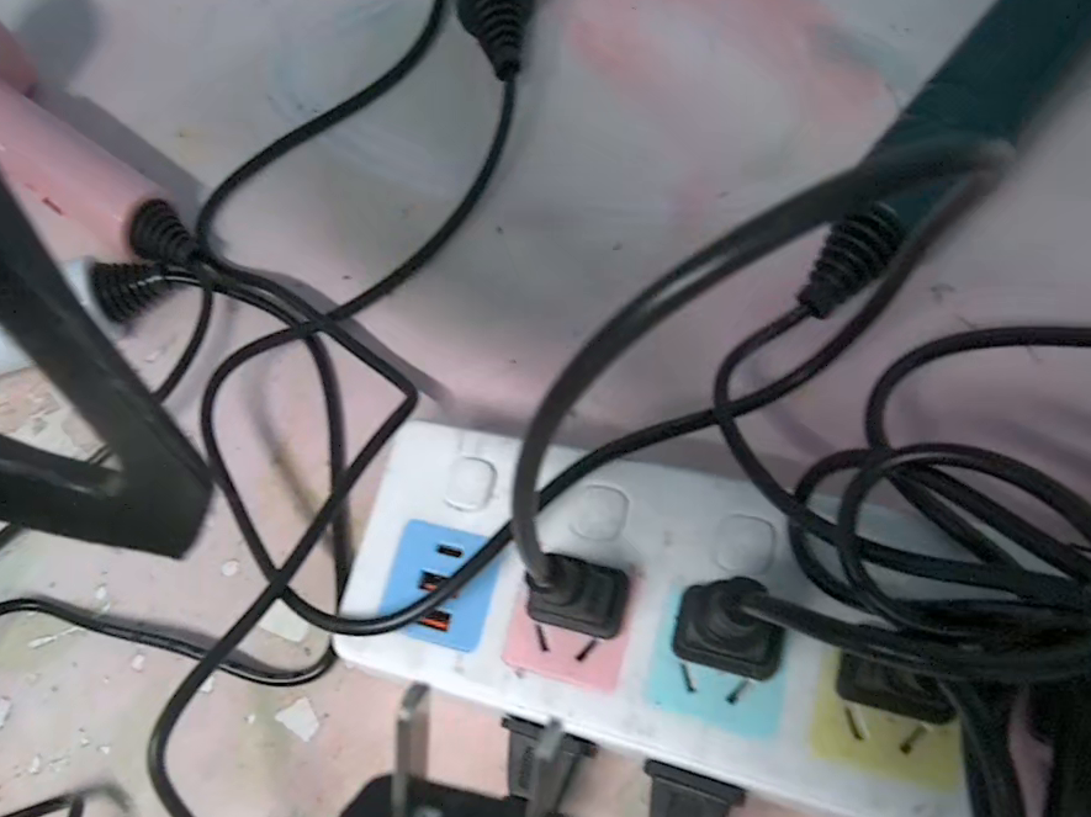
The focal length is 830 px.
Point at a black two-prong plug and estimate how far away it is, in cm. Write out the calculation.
Position in the image: (734, 642)
Edge pixels: (679, 610), (783, 637)
Span in the image = √((783 − 679)² + (637 − 610)²) = 107 px
True span ≈ 2.7 cm
Distance from the camera = focal length × true span / span in the image = 830 × 2.7 / 107 = 20.9 cm
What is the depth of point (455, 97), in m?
0.354
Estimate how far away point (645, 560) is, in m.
0.241
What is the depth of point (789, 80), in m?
0.309
